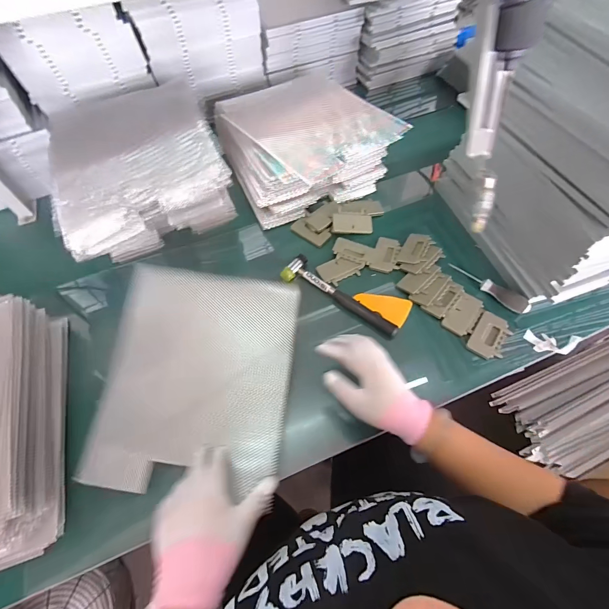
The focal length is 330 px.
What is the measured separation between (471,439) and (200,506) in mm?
325

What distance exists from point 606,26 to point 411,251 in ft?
1.252

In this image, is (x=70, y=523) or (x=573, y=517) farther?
(x=70, y=523)

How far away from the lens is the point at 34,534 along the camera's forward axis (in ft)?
1.391

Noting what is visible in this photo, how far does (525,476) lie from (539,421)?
1.106 ft

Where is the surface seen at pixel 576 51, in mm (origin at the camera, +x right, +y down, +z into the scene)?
(318, -295, 387)

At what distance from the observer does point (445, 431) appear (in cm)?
40.4

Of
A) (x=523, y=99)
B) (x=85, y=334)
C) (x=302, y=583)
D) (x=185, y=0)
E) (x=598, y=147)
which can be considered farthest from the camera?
(x=85, y=334)

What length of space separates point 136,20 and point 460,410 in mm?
1075

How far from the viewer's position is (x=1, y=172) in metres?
0.703

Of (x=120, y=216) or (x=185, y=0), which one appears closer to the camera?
(x=120, y=216)

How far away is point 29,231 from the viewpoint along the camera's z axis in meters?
0.873

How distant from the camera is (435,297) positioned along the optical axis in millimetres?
603

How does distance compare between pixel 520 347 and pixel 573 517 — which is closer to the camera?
pixel 573 517

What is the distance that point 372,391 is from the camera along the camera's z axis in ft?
1.406

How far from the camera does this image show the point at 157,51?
2.486 feet

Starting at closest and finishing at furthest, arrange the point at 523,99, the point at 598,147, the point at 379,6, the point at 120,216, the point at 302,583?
1. the point at 302,583
2. the point at 598,147
3. the point at 523,99
4. the point at 120,216
5. the point at 379,6

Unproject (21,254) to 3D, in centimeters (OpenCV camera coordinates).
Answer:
(-74.5, -13.3, 87.4)

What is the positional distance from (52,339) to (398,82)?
1.100 metres

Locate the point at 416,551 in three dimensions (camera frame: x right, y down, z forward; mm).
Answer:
(91, 199, 267)

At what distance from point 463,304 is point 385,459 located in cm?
35.6

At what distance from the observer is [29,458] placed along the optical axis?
442 mm

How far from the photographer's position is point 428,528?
0.901 feet
